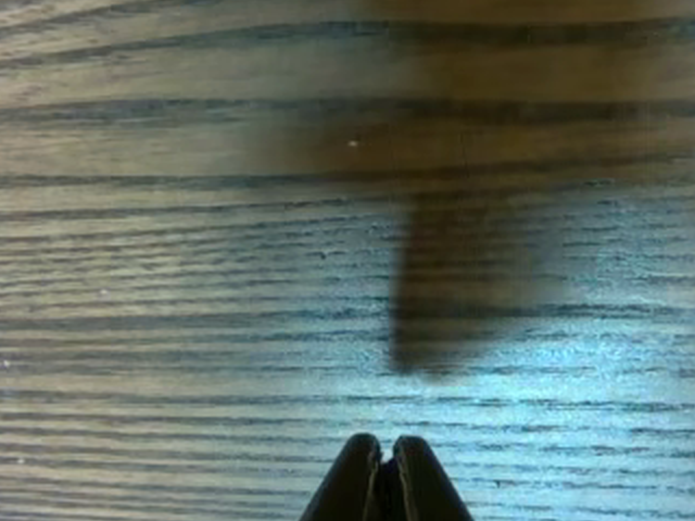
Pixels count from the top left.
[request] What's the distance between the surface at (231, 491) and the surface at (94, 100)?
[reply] 0.070m
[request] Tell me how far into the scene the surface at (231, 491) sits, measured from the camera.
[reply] 0.127m
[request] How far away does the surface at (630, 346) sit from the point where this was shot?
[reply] 0.098m
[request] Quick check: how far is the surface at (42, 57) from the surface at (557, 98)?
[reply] 0.069m
